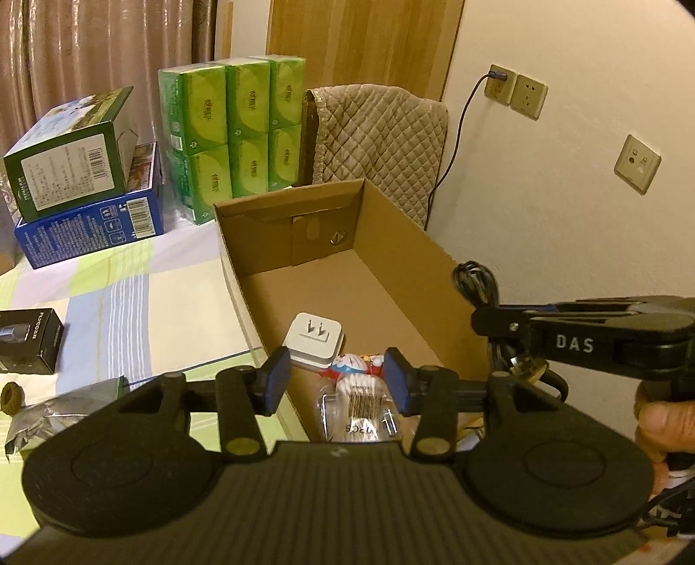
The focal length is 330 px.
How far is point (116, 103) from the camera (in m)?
0.39
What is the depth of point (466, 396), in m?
0.09
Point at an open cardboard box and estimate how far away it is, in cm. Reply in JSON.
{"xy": [382, 225], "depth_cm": 43.1}
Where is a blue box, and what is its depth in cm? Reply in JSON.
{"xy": [91, 225], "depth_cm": 40.7}
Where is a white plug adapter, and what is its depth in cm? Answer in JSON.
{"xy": [313, 337], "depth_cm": 35.8}
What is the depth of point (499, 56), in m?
0.58
